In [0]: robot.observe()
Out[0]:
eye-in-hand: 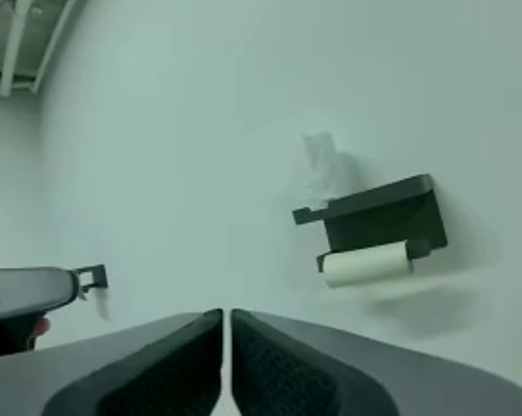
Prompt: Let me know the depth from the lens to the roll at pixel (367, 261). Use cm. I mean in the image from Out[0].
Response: 33.4 cm

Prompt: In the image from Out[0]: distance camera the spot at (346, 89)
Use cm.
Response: 42.2 cm

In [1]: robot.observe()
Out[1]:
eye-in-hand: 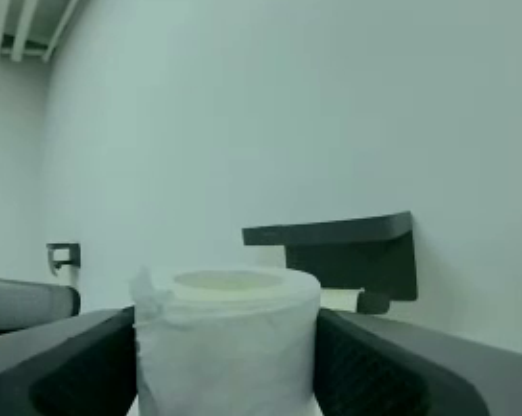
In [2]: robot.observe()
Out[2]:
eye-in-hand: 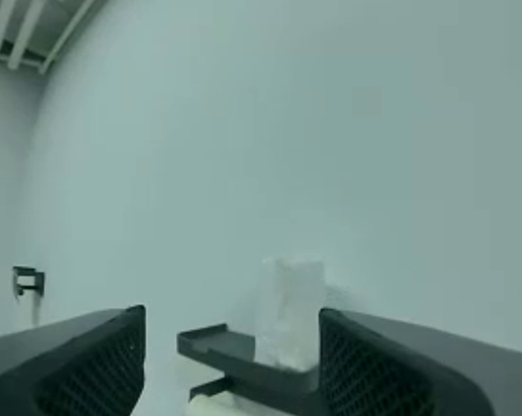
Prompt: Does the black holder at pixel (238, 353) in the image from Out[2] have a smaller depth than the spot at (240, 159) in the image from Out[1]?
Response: Yep

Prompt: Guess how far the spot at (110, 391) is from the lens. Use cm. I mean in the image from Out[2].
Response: 7.2 cm

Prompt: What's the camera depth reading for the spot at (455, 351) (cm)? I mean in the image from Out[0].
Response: 35.5 cm

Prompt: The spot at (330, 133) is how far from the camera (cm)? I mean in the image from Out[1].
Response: 36.7 cm

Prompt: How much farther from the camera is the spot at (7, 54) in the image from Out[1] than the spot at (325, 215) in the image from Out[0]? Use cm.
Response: 113.9 cm

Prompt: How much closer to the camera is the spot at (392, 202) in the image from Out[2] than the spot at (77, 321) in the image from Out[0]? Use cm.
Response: 104.9 cm

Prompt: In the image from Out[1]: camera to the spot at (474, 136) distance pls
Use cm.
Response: 26.2 cm

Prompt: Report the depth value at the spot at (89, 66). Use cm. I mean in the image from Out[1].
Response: 105.2 cm

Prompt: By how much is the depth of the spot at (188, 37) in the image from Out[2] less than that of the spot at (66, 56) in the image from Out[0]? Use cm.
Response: 75.1 cm

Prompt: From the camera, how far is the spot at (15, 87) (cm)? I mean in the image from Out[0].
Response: 159.4 cm

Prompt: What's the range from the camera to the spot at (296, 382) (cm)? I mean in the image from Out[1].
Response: 8.6 cm

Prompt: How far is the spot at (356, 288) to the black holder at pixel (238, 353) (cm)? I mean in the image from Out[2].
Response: 13.9 cm

